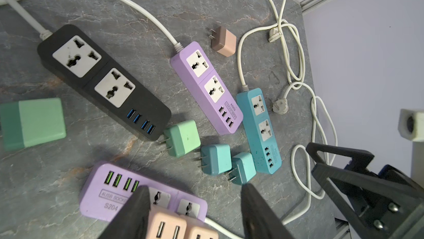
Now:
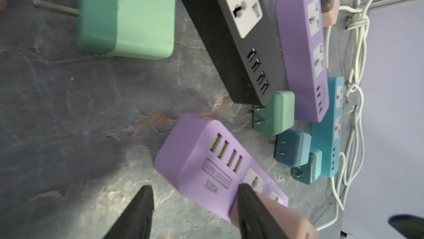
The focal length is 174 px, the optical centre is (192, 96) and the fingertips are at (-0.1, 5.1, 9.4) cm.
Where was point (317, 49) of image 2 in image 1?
[209, 82]
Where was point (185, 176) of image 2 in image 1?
[85, 204]
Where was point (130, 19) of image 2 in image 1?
[31, 129]
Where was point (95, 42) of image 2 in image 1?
[13, 147]
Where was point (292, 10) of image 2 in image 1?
[179, 64]
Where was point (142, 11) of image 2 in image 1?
[38, 122]
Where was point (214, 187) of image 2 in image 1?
[114, 206]
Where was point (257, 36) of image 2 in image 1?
[132, 100]
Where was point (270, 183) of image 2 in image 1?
[177, 193]
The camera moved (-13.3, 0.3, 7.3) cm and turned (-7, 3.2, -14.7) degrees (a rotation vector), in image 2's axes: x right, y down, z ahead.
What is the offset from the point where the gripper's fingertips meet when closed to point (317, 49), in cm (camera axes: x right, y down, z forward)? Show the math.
Same point in image 1: (209, 82)
Lens distortion: small
Corrected for the turn = (209, 82) rotated by (7, -3.2, 14.7) degrees = (205, 64)
Parallax in x = 205 − 317 = -112 px
Pixels from centre = 205 − 192 = 13 px
Depth = (focal length × move right − pixels from centre × move ahead) / parallax = (174 × (-13.3) − 13 × 7.3) / (-112) = (-2314.2 − 94.9) / (-112) = -2409.1 / (-112) = 21.5 cm
Right of the camera ≈ 15.5 cm
Down from the camera ≈ -5.4 cm
Offset = (right, down, depth) − fingertips = (15.5, -5.4, 21.5) − (-0.1, 5.1, 9.4) = (15.6, -10.5, 12.1) cm
Between the fingers? no
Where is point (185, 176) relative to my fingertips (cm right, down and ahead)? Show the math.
Same point in image 1: (85, 204)
Lens distortion: small
Corrected for the turn = (85, 204) rotated by (7, -3.2, 14.7) degrees = (57, 150)
Parallax in x = 57 − 185 = -128 px
Pixels from centre = 57 − 192 = -135 px
Depth = (focal length × move right − pixels from centre × move ahead) / parallax = (174 × (-13.3) − (-135) × 7.3) / (-128) = (-2314.2 − (-985.5)) / (-128) = -1328.7 / (-128) = 10.4 cm
Right of the camera ≈ -0.4 cm
Down from the camera ≈ 4.5 cm
Offset = (right, down, depth) − fingertips = (-0.4, 4.5, 10.4) − (-0.1, 5.1, 9.4) = (-0.3, -0.6, 1.0) cm
Between the fingers? maybe
